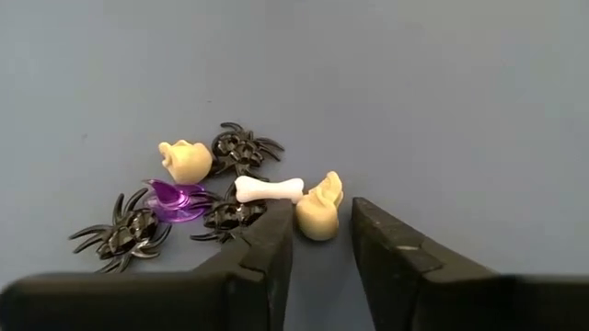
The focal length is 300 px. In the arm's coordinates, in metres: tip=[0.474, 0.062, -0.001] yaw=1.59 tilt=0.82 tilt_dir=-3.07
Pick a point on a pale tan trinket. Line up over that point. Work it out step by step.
Pale tan trinket: at (318, 217)
Spot straight below the gripper: (323, 215)
Offset right in the picture ≈ -0.002 m
Offset up in the picture ≈ -0.003 m
Picture right, in the arm's axes = (cos(yaw), sin(yaw)) = (cos(1.59), sin(1.59)) = (-0.019, 1.000)
Picture up, in the arm's axes = (-sin(yaw), cos(yaw)) = (-1.000, -0.019)
Move = offset right * picture right + offset up * picture up = -0.002 * (-0.019, 1.000) + (-0.003) * (-1.000, -0.019) = (0.003, -0.002) m
New position = tip + move = (0.474, 0.062) + (0.003, -0.002) = (0.477, 0.060) m
Distance to move = sqrt(0.003^2 + (-0.002)^2) = 0.004 m
Lined up before moving (within 0.02 m)? 0.004 < 0.02, so yes
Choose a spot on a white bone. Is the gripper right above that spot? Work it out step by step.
White bone: at (270, 189)
Spot straight below the gripper: (323, 215)
Offset right in the picture ≈ -0.020 m
Offset up in the picture ≈ 0.008 m
Picture right, in the arm's axes = (cos(yaw), sin(yaw)) = (cos(1.59), sin(1.59)) = (-0.019, 1.000)
Picture up, in the arm's axes = (-sin(yaw), cos(yaw)) = (-1.000, -0.019)
Move = offset right * picture right + offset up * picture up = -0.020 * (-0.019, 1.000) + 0.008 * (-1.000, -0.019) = (-0.008, -0.020) m
New position = tip + move = (0.474, 0.062) + (-0.008, -0.020) = (0.466, 0.042) m
Distance to move = sqrt((-0.008)^2 + (-0.020)^2) = 0.022 m
Lined up (within 0.02 m)? 0.022 >= 0.02, so no
